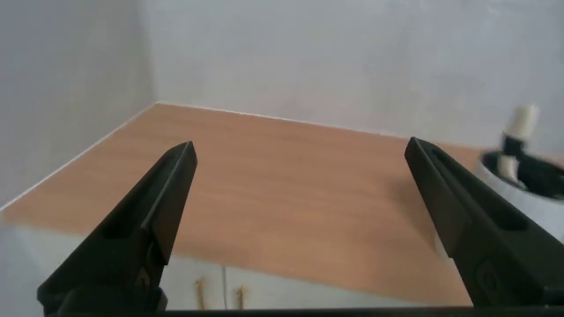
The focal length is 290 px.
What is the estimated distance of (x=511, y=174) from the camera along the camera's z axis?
42.9 cm

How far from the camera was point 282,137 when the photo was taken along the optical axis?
85.8 centimetres

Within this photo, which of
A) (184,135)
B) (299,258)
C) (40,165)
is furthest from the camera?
(184,135)

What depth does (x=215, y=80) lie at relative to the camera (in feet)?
3.136

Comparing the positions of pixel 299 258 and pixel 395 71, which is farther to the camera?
pixel 395 71

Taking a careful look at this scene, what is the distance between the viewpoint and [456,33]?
775mm

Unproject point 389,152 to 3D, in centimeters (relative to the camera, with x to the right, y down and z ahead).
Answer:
(33.2, -2.6, 86.3)

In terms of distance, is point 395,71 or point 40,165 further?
point 395,71

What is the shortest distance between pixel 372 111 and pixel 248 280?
668mm

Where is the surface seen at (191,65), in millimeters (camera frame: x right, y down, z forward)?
(-290, -315, 939)

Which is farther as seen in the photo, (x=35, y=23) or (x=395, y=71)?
(x=395, y=71)

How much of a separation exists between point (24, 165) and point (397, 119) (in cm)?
100.0

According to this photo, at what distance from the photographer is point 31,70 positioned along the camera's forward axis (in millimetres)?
570

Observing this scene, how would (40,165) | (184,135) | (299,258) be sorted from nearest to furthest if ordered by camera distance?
(299,258)
(40,165)
(184,135)

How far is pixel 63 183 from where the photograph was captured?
59.2 cm

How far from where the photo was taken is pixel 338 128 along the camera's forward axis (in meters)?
0.989

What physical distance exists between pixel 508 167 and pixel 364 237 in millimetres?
267

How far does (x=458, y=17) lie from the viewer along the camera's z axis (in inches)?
29.61

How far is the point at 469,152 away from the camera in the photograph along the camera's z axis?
3.065 feet

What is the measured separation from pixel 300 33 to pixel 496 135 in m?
0.700

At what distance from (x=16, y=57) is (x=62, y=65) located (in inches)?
3.87

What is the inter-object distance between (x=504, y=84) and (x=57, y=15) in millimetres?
1160

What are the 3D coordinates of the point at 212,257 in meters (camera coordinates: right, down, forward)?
(-0.114, 0.163, 0.484)
